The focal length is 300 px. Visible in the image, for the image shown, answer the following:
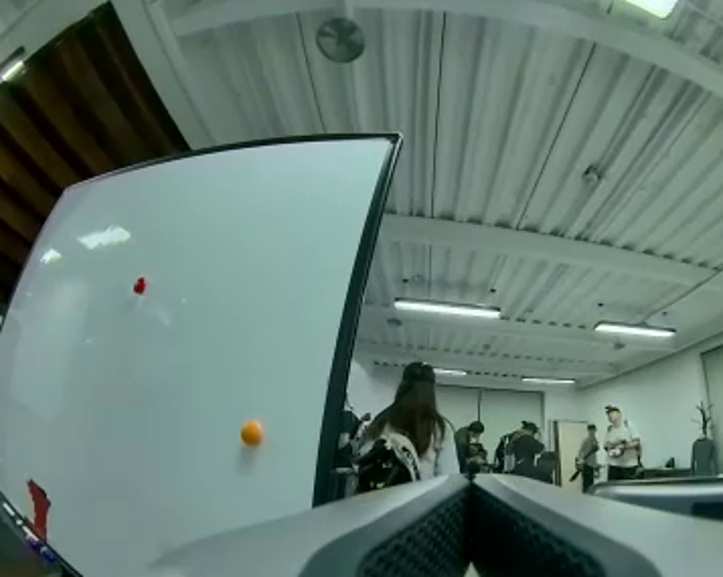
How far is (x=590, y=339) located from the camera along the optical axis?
3.263m

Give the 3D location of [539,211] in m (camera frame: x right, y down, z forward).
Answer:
(1.291, -0.610, 1.986)

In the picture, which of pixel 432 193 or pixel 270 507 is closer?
pixel 270 507

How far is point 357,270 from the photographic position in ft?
1.391

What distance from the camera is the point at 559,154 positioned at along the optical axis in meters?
1.534

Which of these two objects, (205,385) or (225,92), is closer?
(205,385)

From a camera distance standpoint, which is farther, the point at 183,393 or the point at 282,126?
the point at 282,126

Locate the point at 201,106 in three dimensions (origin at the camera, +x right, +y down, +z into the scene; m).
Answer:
(-0.962, -1.028, 1.649)

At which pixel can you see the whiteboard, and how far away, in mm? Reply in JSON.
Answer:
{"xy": [189, 339], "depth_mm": 422}

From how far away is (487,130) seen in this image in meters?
1.575

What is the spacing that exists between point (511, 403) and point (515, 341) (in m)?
1.024

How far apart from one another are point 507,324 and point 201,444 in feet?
12.470

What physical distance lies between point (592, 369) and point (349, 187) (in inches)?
186.33

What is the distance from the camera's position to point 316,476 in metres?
0.317

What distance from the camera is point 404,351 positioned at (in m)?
4.163

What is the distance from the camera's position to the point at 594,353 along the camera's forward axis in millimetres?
3426

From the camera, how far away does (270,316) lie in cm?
41.4

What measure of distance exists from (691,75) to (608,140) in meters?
0.670
